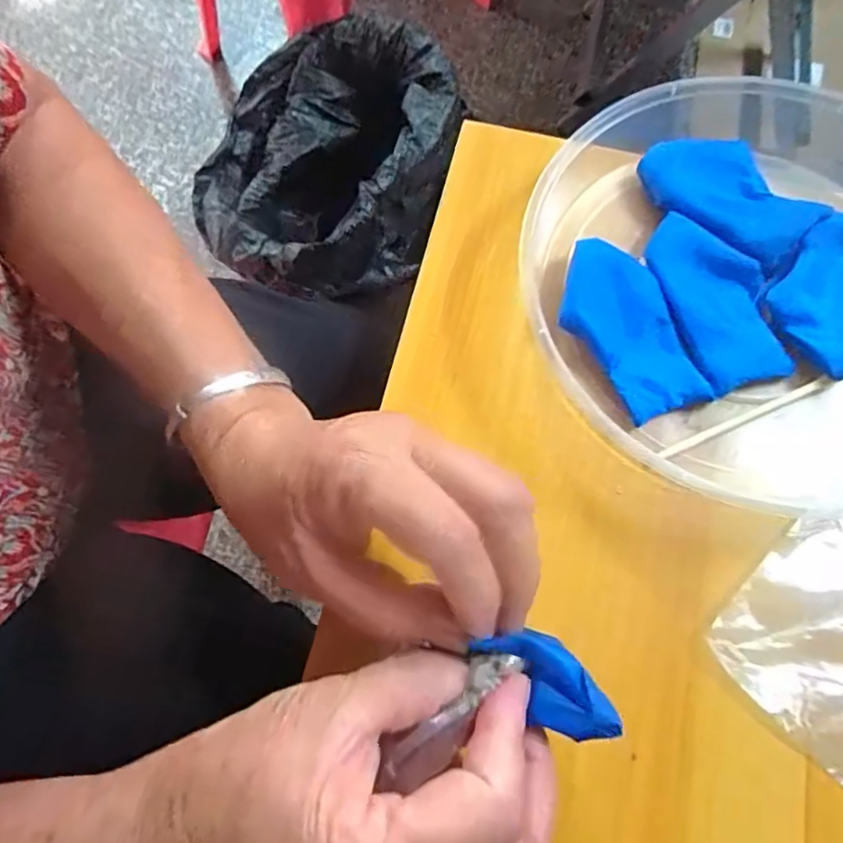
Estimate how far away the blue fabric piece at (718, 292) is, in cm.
32.2
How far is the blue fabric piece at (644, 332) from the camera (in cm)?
31.4
